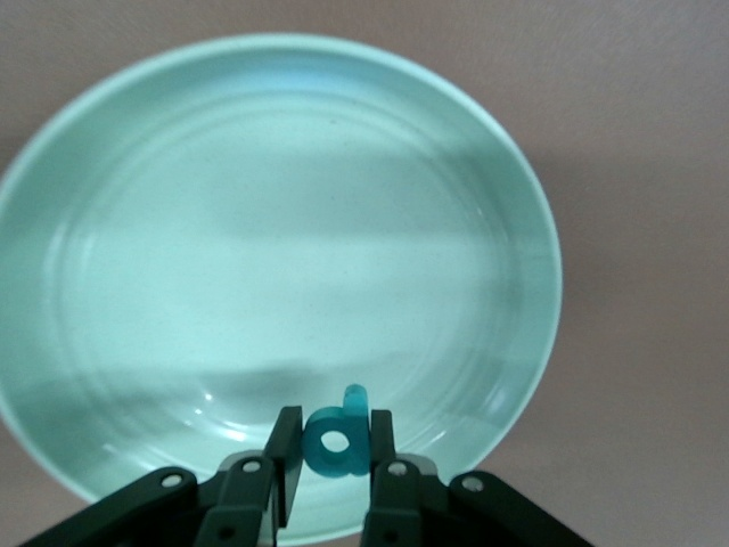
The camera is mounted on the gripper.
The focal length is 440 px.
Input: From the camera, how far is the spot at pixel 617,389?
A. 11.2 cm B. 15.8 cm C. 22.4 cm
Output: C. 22.4 cm
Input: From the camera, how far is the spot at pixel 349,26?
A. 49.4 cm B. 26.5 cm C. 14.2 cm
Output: C. 14.2 cm
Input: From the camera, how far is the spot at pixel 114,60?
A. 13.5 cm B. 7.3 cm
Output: A. 13.5 cm
